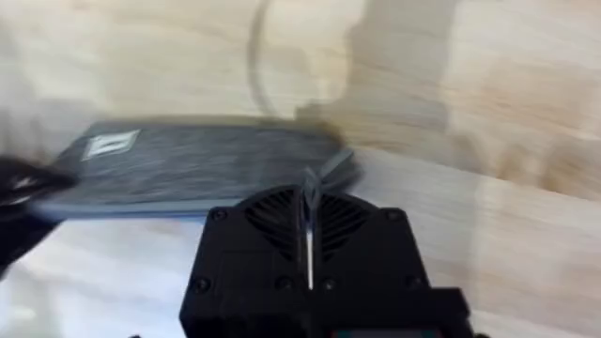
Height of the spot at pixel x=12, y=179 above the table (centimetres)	8.2
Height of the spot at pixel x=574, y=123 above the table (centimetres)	0.0
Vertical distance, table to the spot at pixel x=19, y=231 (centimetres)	9.5
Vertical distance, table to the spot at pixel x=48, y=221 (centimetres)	8.5
